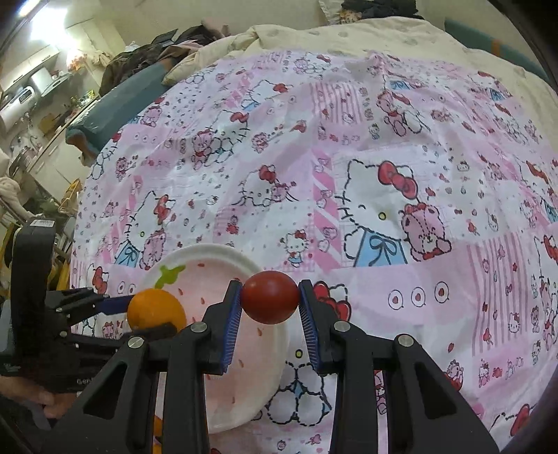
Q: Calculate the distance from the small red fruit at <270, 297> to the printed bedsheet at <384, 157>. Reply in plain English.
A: I'd say 223 millimeters.
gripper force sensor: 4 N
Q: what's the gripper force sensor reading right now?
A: it reads 4 N.
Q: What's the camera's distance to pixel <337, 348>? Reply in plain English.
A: The camera is 65 millimeters from pixel <337, 348>.
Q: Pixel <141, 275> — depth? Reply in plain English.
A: 247 millimeters or so.
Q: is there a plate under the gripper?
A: yes, there's a pale round plate under it.
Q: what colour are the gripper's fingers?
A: the gripper's fingers are black.
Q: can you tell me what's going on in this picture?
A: a black gripper is holding a shiny red round item above a pale plate on a cartoon-print sheet, with another black device and an orange fruit on the left.
